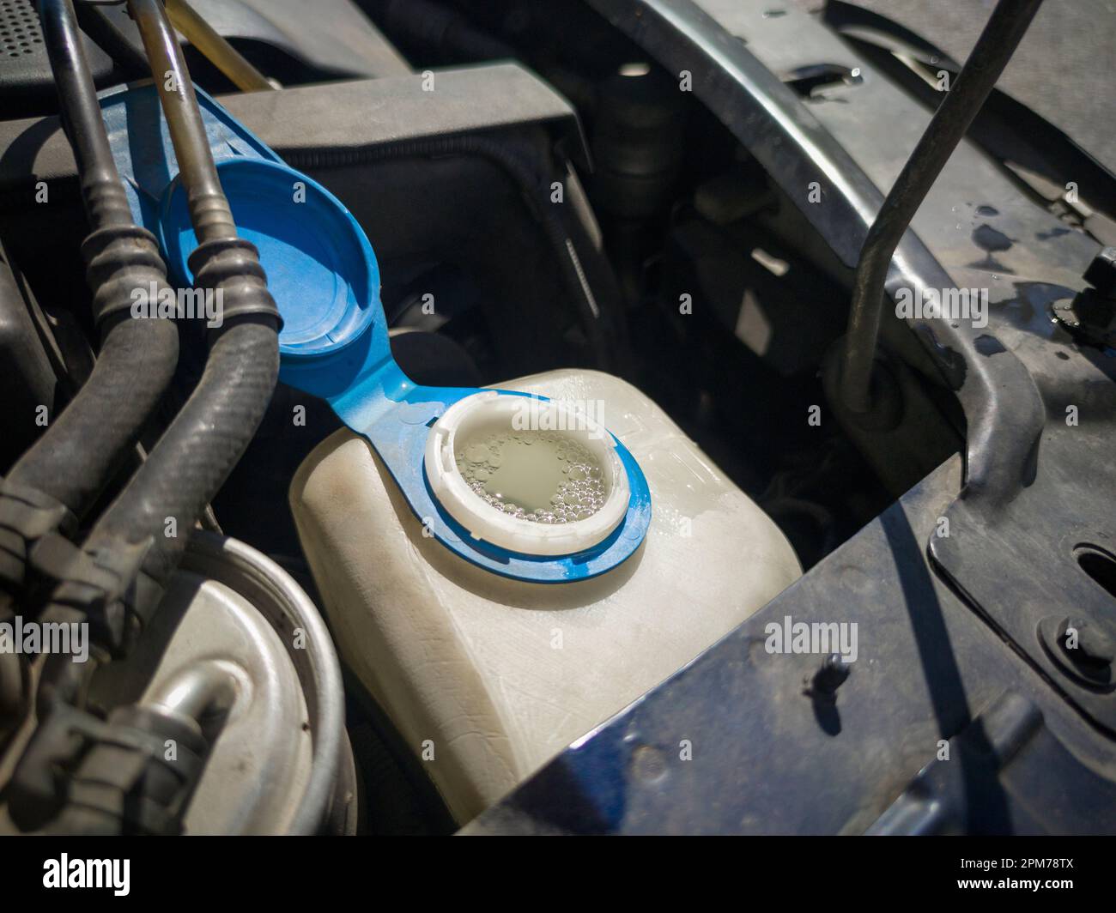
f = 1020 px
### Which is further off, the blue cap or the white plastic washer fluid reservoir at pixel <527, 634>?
The blue cap

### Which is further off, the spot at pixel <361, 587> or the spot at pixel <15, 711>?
The spot at pixel <361, 587>

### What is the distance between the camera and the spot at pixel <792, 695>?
Approximately 8.5 inches

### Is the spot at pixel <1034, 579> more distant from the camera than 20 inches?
No

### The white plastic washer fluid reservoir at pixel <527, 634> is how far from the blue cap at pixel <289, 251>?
Approximately 4.9 inches

